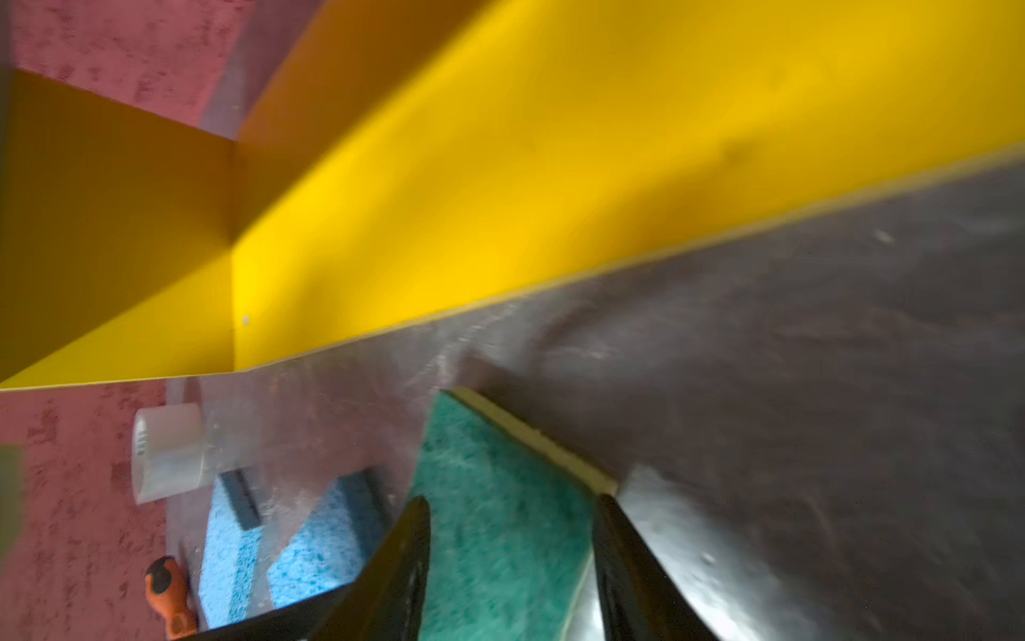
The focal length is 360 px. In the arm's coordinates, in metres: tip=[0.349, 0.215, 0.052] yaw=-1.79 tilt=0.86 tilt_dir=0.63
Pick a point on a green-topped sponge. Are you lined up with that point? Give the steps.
Green-topped sponge: pixel (487, 500)
Spot straight below the gripper: (540, 494)
Error right in the image ~ -0.019 m
Error up in the image ~ -0.006 m
Image right, in the arm's axes = (cos(yaw), sin(yaw)) = (cos(-1.79), sin(-1.79)) = (-0.217, -0.976)
Image up, in the arm's axes = (-sin(yaw), cos(yaw)) = (0.976, -0.217)
Move = error right * image right + error up * image up = -0.019 * (-0.217, -0.976) + (-0.006) * (0.976, -0.217) = (-0.002, 0.020) m
New position = tip + move = (0.349, 0.215) + (-0.002, 0.020) = (0.347, 0.235) m
Length of the move = sqrt((-0.002)**2 + 0.020**2) = 0.02010 m
Lined up (within 0.02 m)? 0.02010 >= 0.02, so no
